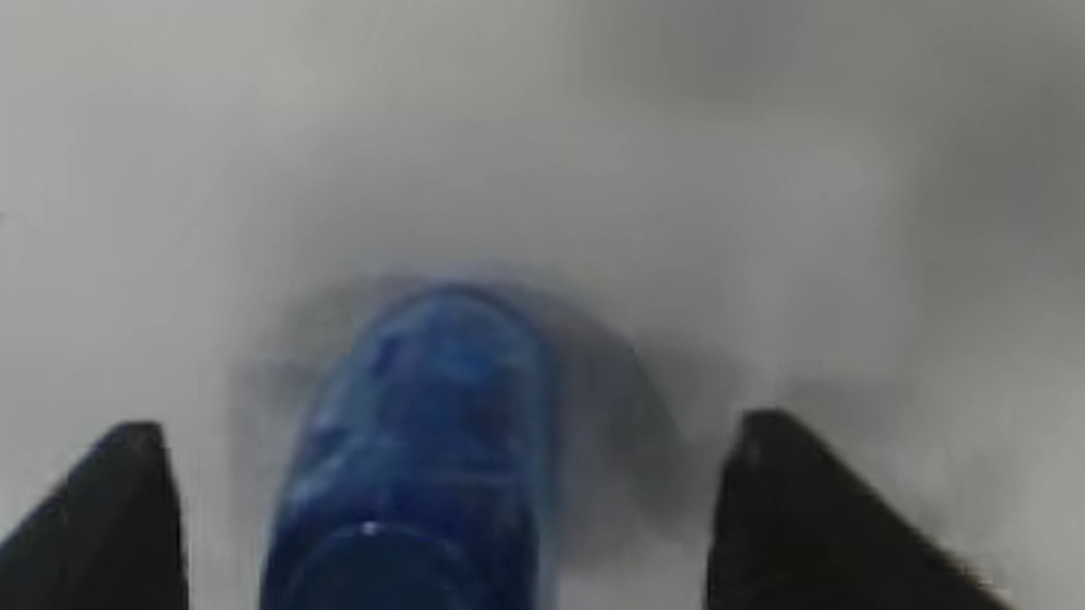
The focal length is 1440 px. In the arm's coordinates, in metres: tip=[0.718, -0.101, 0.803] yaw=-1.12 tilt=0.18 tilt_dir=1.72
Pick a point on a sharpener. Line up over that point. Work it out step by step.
Sharpener: pixel (411, 567)
Spot straight below the gripper: (438, 460)
Error right in the image ≈ 0.003 m
Error up in the image ≈ 0.008 m (measured in the arm's xy plane; from this camera angle, the point appears below the landing spot)
Image right, in the arm's axes = (cos(yaw), sin(yaw)) = (cos(-1.12), sin(-1.12)) = (0.436, -0.900)
Image up, in the arm's axes = (-sin(yaw), cos(yaw)) = (0.900, 0.436)
Move = error right × image right + error up × image up = 0.003 × (0.436, -0.900) + 0.008 × (0.900, 0.436) = (0.009, 0.001) m
Target = tip + move = (0.718, -0.101) + (0.009, 0.001) = (0.727, -0.100) m
Distance to move = √(0.009² + 0.001²) = 0.009 m
Lined up before the move (within 0.02 m)? 0.009 < 0.02, so yes
